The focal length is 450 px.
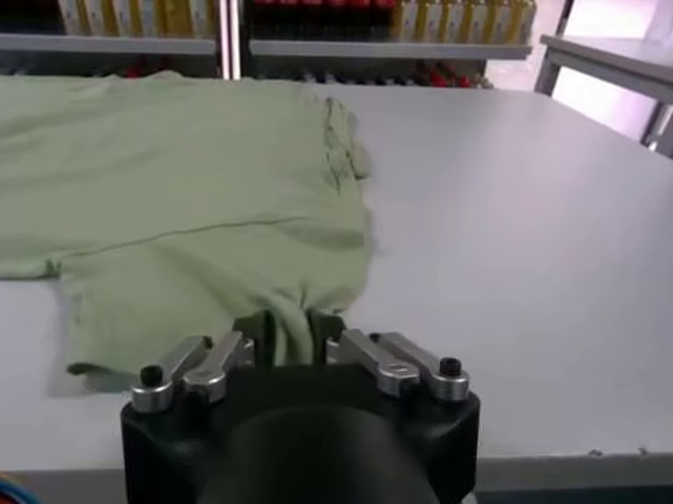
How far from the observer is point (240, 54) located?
1.216 m

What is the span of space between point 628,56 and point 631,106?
1.340 metres

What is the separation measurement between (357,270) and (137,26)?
1.286m

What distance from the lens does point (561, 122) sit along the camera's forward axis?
576 mm

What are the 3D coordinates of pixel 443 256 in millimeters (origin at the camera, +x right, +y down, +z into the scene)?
(72, 3, 314)

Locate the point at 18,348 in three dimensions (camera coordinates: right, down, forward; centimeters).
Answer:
(-16.2, 4.9, 21.5)

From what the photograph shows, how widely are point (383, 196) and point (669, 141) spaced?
31.95 inches

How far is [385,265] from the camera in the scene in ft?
0.978

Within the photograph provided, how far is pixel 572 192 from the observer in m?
0.414

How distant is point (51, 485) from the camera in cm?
16.9

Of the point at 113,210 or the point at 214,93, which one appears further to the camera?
the point at 214,93

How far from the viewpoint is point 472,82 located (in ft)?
4.932

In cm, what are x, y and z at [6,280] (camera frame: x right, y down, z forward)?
(-20.3, 1.7, 25.9)

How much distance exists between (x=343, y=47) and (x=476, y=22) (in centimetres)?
39.4

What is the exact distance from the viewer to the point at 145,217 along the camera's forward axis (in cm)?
31.7

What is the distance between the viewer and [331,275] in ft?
0.910

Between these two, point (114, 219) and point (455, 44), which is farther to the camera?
point (455, 44)

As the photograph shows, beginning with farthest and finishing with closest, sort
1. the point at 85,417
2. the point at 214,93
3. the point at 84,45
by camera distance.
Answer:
the point at 84,45 > the point at 214,93 > the point at 85,417

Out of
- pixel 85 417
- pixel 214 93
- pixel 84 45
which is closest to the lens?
pixel 85 417

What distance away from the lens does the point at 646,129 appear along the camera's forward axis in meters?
2.081

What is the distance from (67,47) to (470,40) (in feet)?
3.833

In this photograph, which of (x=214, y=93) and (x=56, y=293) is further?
(x=214, y=93)

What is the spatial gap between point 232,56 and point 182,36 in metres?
0.197
